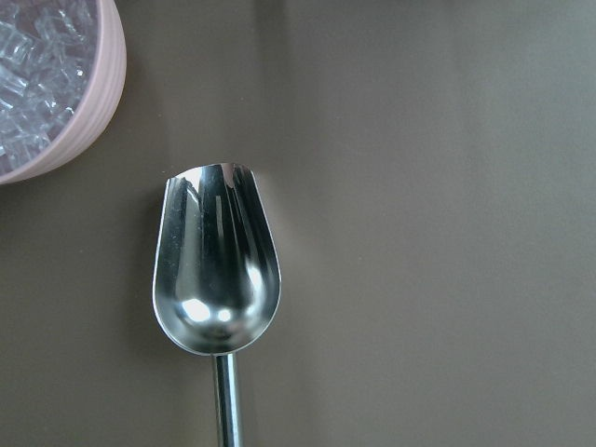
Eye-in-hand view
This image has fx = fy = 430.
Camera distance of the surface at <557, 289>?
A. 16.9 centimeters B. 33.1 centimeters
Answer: B
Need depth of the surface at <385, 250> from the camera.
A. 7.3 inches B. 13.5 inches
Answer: B
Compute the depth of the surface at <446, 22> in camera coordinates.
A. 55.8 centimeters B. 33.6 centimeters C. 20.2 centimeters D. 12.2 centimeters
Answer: B
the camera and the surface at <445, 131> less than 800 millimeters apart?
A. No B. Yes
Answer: B
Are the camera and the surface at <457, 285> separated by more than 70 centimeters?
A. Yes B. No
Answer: B
